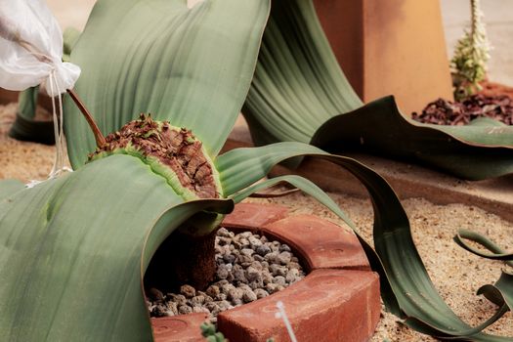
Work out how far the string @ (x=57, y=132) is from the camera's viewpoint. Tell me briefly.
187 cm or so.
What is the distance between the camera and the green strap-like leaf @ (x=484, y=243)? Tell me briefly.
That's 210 cm.
